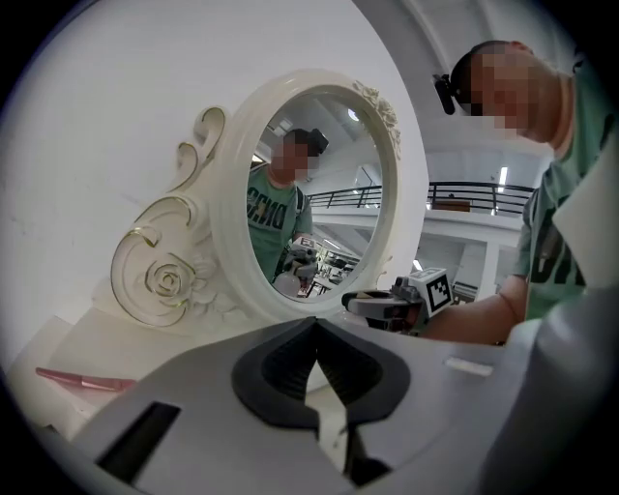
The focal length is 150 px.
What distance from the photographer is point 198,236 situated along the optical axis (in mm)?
159

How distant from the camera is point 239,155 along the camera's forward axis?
16.6cm

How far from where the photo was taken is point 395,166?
17.63 inches

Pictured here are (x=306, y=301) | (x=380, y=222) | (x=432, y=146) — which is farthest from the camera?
(x=432, y=146)

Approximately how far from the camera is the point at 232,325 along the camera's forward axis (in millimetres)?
204

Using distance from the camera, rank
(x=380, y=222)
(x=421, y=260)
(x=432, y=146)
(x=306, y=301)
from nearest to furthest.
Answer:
(x=306, y=301), (x=380, y=222), (x=432, y=146), (x=421, y=260)

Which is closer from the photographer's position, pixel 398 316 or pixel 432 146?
pixel 398 316

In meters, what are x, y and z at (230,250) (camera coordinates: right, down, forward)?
(-0.110, 0.006, 0.185)

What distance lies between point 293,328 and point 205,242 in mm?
156

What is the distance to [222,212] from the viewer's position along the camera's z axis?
170 mm

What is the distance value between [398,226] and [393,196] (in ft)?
0.392

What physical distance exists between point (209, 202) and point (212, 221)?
2.5cm

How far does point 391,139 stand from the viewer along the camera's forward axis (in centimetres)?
39.9

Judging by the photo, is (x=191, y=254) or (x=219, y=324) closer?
(x=191, y=254)

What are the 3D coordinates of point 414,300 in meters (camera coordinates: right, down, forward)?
(0.176, 0.092, 0.212)

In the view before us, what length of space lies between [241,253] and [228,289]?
0.057 m

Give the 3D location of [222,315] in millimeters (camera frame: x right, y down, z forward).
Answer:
(-136, 107, 193)

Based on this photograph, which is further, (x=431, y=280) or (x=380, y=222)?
(x=380, y=222)

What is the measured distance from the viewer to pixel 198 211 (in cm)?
15.3

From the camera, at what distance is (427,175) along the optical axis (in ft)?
3.270

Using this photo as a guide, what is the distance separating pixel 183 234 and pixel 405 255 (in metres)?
0.864

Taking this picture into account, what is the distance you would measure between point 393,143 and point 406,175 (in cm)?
18.7

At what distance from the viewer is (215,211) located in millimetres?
164
